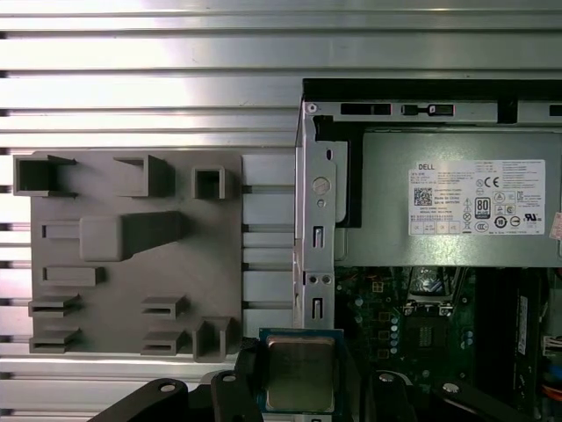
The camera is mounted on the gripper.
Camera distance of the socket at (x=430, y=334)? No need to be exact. Approximately 34 cm
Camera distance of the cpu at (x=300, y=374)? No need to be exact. Approximately 15 cm
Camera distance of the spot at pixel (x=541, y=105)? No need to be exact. Approximately 18 cm
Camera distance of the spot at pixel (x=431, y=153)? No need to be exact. Approximately 19 cm
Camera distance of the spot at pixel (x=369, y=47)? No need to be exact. Approximately 35 cm
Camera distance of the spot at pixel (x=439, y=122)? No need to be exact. Approximately 19 cm
